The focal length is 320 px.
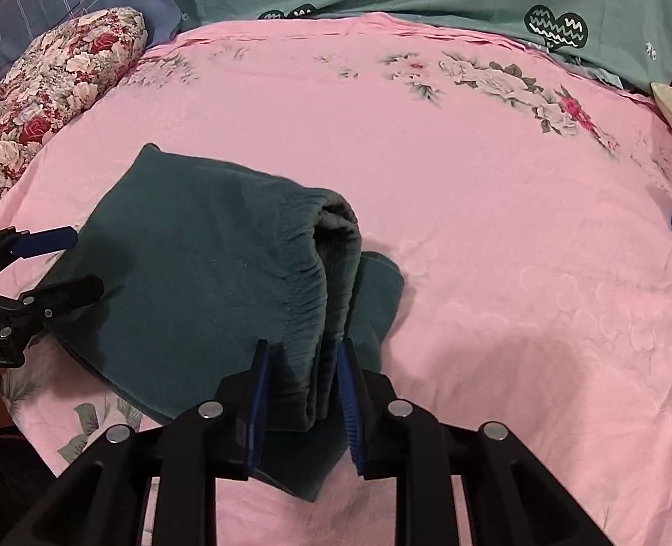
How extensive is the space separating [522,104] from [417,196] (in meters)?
0.248

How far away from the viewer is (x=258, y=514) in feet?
0.347

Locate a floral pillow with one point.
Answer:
(43, 82)

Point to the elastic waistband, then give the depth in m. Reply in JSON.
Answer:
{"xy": [312, 304], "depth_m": 0.127}

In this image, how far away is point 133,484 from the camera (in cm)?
4.8

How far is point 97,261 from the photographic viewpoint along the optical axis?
0.177m

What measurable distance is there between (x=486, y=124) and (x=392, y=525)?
1.105 feet

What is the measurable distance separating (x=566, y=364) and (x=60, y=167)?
0.620 m

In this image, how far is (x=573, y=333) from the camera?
15.3 cm

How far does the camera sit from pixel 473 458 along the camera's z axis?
0.064m

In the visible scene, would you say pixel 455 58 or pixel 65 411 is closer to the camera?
pixel 65 411

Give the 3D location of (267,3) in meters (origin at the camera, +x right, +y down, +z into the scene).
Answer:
(-0.136, -0.599, 0.506)

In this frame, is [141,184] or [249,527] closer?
[249,527]

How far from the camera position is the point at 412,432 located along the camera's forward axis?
0.220 feet

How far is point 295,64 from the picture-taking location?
1.278ft

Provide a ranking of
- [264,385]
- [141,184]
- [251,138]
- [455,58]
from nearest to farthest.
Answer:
[264,385], [141,184], [251,138], [455,58]

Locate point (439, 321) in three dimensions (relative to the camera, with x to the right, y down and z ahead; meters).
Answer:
(0.056, 0.026, 0.165)

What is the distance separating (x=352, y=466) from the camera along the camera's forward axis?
11.9cm

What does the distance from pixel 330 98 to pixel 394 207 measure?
183mm
